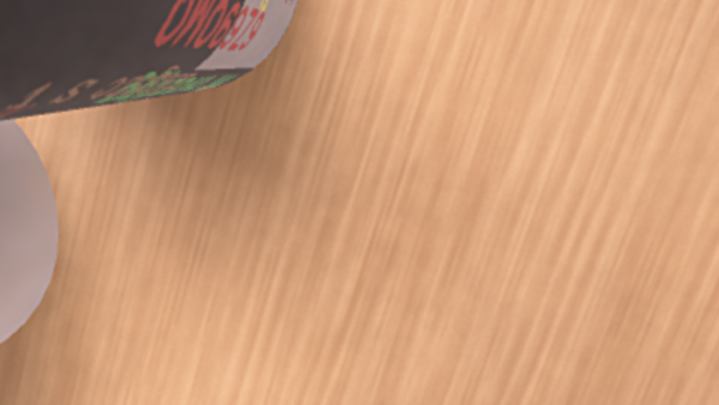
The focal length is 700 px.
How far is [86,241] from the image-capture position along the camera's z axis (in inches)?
6.60

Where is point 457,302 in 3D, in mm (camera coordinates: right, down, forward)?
(23, 23, 165)

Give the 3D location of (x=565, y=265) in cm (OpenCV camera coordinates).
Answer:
(4.7, 1.4, 16.2)

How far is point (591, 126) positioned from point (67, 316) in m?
0.131

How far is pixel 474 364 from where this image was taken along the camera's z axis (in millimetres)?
168

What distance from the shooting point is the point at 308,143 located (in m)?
0.160

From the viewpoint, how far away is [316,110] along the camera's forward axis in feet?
0.519

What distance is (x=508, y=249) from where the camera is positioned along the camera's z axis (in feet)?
0.532

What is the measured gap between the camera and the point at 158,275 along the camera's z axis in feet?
0.552

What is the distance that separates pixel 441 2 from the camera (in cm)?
15.2

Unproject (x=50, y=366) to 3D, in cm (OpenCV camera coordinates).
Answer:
(-7.7, 4.1, 17.5)

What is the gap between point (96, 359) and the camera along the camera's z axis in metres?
0.174

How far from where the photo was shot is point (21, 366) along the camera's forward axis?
175 mm
